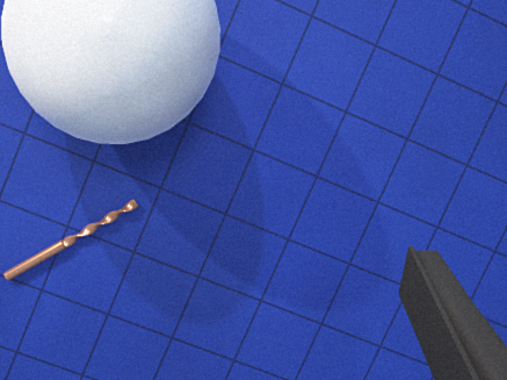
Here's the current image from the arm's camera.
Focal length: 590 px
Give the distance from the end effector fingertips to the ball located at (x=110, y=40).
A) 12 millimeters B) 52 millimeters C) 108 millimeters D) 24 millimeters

B) 52 millimeters

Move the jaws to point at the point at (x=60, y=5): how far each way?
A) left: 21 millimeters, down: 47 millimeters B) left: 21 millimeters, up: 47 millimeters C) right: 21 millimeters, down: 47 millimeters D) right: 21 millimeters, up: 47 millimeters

B) left: 21 millimeters, up: 47 millimeters

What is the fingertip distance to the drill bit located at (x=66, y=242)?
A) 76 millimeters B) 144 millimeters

A) 76 millimeters

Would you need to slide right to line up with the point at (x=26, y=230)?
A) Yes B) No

B) No

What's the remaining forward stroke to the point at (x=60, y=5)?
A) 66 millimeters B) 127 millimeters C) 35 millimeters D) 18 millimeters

C) 35 millimeters

